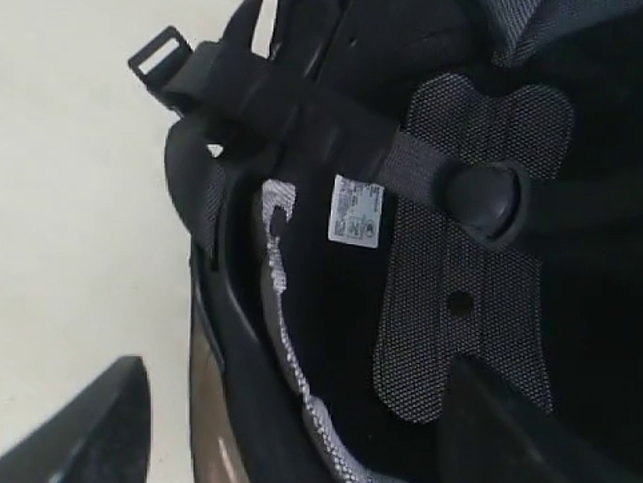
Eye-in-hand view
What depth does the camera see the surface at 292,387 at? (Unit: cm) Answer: 20.1 cm
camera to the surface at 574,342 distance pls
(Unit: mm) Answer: 296 mm
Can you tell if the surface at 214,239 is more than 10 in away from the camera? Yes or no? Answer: no
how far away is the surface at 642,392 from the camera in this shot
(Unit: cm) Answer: 25.6 cm
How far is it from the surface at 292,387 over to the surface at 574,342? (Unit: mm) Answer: 153 mm
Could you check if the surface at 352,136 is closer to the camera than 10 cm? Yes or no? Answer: no
